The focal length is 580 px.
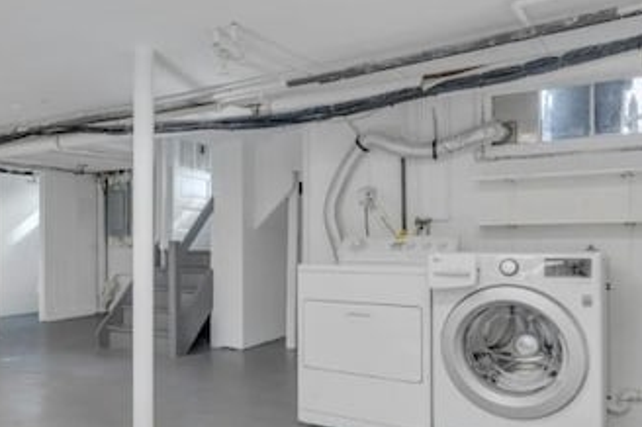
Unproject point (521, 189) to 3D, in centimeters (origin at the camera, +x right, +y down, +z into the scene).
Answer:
(127, -15, 409)

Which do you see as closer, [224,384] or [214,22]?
[214,22]

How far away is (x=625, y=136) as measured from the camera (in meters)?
3.89

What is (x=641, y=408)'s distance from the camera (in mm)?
3810

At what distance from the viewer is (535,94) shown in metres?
4.11

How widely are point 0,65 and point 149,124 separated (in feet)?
3.91

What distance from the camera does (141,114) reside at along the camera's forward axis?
328 centimetres

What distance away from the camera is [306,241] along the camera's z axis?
4937mm

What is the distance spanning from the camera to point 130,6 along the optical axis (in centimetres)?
276

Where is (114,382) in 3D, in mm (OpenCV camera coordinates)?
(-1746, 1429, 4658)

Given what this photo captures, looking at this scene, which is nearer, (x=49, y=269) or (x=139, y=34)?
(x=139, y=34)

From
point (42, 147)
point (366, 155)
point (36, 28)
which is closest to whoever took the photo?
point (36, 28)

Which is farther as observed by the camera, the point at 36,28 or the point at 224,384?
the point at 224,384

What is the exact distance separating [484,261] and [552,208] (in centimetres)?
90

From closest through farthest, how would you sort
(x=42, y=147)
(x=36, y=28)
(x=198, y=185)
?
(x=36, y=28)
(x=42, y=147)
(x=198, y=185)

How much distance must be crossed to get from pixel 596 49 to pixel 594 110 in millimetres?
738

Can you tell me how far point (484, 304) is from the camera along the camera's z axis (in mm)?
3302

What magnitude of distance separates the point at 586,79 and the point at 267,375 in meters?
3.28

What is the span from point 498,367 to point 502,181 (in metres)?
1.28

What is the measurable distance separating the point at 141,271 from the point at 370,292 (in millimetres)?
1364

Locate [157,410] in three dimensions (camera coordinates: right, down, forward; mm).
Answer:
(-1167, 1399, 3962)

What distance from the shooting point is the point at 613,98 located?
3949mm

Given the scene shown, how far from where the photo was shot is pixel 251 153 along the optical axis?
257 inches
